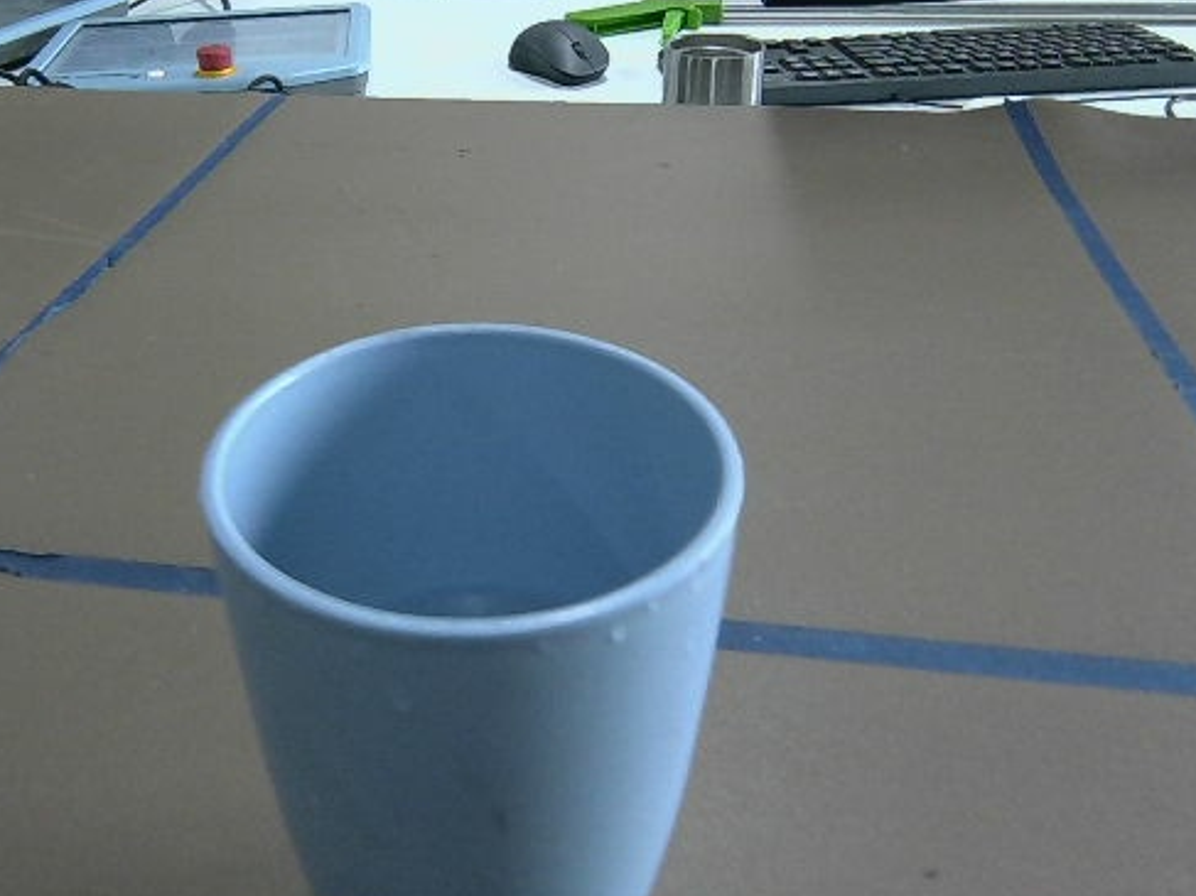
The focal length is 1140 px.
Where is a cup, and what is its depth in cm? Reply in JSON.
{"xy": [475, 519], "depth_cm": 21.1}
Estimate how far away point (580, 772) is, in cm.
15.2
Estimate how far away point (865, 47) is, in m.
0.984
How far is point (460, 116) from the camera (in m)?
0.620
